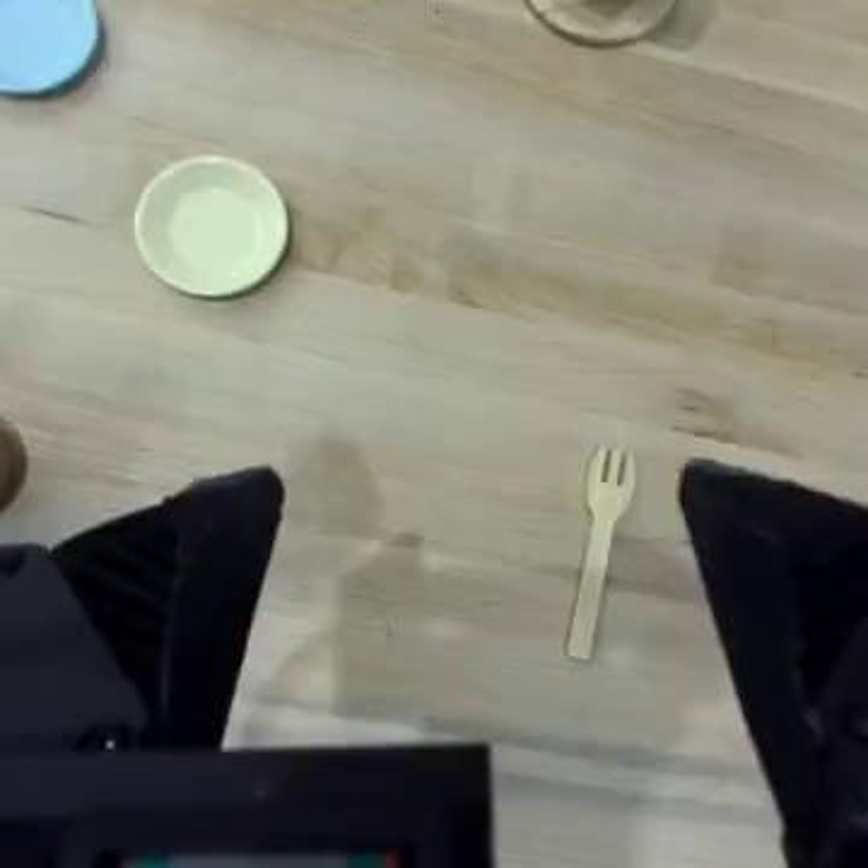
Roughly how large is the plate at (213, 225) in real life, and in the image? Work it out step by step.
Real size ≈ 7.9 cm
Edges: (136, 227), (288, 227)
Apparent size = 288 - 136 = 152 px
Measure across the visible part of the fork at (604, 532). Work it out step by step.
Real size ≈ 11.1 cm
Edges: (590, 658), (614, 450)
Apparent size = √((614 - 590)² + (658 - 450)²) = 209 px
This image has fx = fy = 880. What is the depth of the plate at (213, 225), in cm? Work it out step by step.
Distance from the camera = focal length × real size / apparent size = 880 × 7.9 / 152 = 45.7 cm
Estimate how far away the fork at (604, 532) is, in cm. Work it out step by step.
Distance from the camera = focal length × real size / apparent size = 880 × 11.1 / 209 = 46.7 cm
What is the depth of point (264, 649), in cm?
44.1
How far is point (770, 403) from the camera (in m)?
0.500
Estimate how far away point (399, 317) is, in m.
0.484
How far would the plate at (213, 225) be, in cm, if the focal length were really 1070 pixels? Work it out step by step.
Distance from the camera = focal length × real size / apparent size = 1070 × 7.9 / 152 = 55.6 cm
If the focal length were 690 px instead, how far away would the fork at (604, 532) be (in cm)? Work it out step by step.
Distance from the camera = focal length × real size / apparent size = 690 × 11.1 / 209 = 36.6 cm
